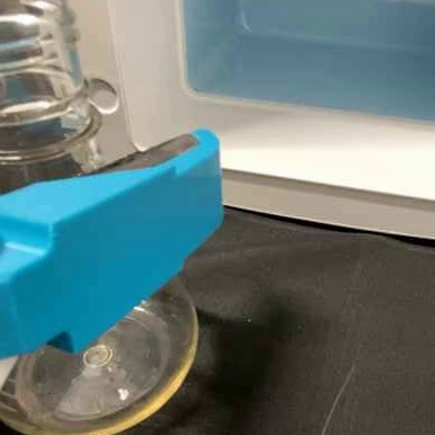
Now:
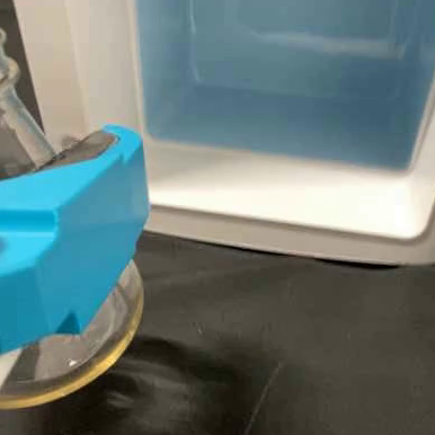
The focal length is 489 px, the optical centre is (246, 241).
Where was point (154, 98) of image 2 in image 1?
[196, 44]
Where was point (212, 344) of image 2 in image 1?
[264, 338]
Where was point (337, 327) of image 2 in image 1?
[425, 324]
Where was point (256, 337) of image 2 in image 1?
[319, 332]
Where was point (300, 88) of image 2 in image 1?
[365, 39]
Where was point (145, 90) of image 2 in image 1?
[186, 32]
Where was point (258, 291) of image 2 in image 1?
[320, 274]
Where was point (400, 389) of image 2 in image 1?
out of view
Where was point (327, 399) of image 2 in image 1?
[418, 420]
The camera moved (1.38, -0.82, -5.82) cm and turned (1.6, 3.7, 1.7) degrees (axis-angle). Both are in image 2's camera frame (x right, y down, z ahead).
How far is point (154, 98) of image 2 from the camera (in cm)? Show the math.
In image 1: (196, 44)
Lens distortion: small
Corrected for the turn = (196, 44) rotated by (-1.6, -3.7, -1.7) degrees = (159, 60)
Parallax in y = 60 - 98 = -38 px
Pixels from centre = 60 - 241 = -181 px
Depth = (focal length * move down - pixels from centre * move ahead) / parallax = (489 * (-0.82) - (-181) * (-5.82)) / (-38) = (-400.98 - 1053.42) / (-38) = -1454.4 / (-38) = 38.3 cm
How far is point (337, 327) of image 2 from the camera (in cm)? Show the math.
In image 1: (425, 324)
Lens distortion: small
Corrected for the turn = (425, 324) rotated by (-1.6, -3.7, -1.7) degrees = (393, 331)
Parallax in x = 393 - 337 = 56 px
Pixels from centre = 393 - 246 = 147 px
Depth = (focal length * move right - pixels from centre * move ahead) / parallax = (489 * 1.38 - 147 * (-5.82)) / 56 = (674.82 - (-855.54)) / 56 = 1530.36 / 56 = 27.3 cm
